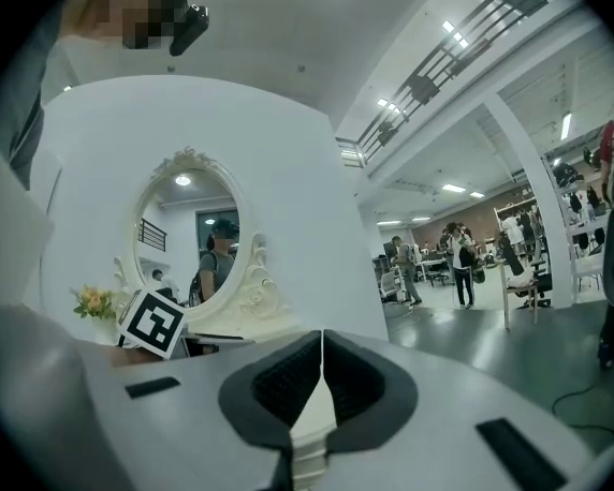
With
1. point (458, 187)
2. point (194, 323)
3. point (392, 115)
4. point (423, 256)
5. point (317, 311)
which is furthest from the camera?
point (423, 256)

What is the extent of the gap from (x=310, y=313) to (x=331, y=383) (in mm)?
558

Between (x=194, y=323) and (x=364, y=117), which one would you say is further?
(x=364, y=117)

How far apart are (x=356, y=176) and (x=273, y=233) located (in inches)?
123.74

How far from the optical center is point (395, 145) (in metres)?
2.178

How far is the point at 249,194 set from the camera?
653 mm

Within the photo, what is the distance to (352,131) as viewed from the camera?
3.333 meters

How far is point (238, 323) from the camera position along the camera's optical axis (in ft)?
1.707

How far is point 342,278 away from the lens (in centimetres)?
70.2

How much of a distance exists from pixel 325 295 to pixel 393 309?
287.4cm

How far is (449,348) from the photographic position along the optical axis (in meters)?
1.025

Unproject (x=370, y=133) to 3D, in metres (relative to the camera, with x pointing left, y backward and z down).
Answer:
(-1.326, -2.964, -2.448)

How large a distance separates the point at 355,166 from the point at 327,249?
2.944 m

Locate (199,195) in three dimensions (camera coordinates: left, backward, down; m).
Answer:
(0.451, -0.608, -0.209)

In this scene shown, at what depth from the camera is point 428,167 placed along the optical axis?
2.413m

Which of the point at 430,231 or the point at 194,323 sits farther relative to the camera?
the point at 430,231

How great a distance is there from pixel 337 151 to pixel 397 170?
7.061ft

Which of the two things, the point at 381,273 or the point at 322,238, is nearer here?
the point at 322,238

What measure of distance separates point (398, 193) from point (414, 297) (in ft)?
7.734

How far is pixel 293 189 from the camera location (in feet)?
2.392

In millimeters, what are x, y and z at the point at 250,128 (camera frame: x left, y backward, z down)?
(303, -734, -612)

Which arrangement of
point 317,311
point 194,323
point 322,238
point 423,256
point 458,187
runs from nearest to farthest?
point 194,323 < point 317,311 < point 322,238 < point 458,187 < point 423,256

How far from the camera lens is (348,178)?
33.98 inches
